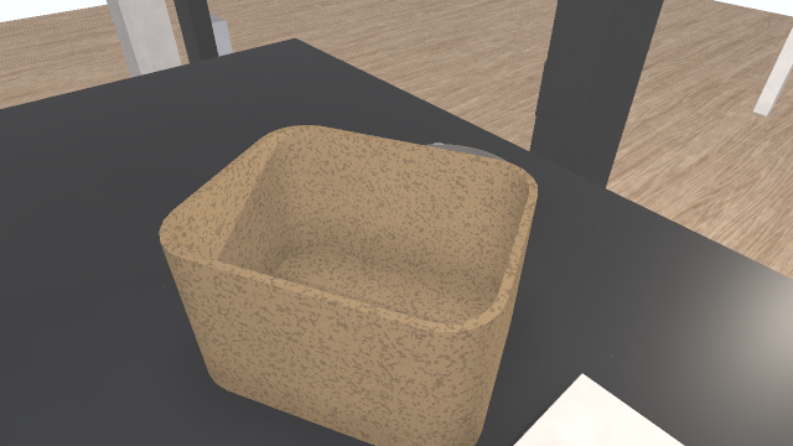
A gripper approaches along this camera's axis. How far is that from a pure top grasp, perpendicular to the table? 52°
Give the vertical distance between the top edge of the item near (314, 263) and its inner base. 4.3in
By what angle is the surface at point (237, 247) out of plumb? 0°
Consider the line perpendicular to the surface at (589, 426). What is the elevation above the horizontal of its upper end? 90°
